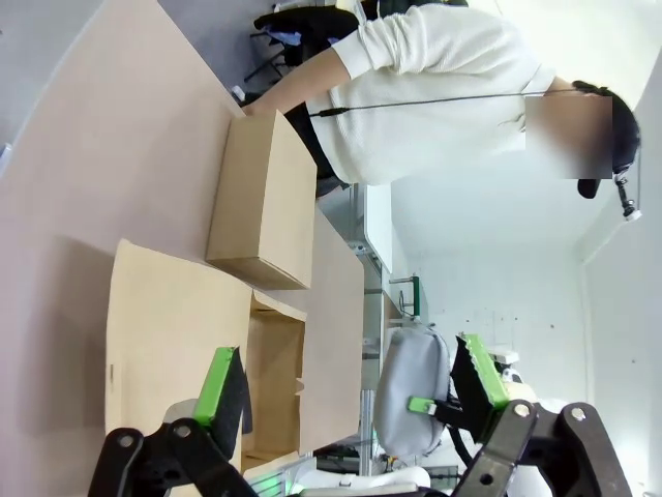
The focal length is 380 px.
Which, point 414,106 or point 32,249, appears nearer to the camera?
point 32,249

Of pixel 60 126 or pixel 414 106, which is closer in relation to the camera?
pixel 60 126

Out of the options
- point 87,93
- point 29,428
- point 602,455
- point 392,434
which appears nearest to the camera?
point 602,455

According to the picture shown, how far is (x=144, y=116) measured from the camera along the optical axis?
470 millimetres

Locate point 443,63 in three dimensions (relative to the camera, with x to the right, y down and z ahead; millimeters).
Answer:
(271, -433, 738)

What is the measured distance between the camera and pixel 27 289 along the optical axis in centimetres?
27.5

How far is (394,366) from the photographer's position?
1.839 feet

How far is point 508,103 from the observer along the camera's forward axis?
761mm

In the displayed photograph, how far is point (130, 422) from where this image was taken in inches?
11.14

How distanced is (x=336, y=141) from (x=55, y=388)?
0.83 m

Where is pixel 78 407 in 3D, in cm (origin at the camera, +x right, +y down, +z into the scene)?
(-25.2, 15.5, 30.8)

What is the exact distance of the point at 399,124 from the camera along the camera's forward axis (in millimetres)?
861

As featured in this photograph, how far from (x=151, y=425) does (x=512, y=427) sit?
0.33 m

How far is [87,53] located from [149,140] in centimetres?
16.2

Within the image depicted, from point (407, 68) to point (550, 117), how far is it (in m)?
0.37

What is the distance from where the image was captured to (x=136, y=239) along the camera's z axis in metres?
0.44

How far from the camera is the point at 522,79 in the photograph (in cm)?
72.0

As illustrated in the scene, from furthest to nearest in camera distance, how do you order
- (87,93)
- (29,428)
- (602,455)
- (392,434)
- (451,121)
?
(451,121) > (392,434) > (87,93) > (29,428) > (602,455)

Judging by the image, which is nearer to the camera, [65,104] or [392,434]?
[65,104]

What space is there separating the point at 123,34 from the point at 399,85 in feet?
2.03

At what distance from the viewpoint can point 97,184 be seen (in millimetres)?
383

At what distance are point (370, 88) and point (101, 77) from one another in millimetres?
624

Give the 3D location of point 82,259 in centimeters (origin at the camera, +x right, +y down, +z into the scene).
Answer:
(-26.2, 0.3, 35.2)
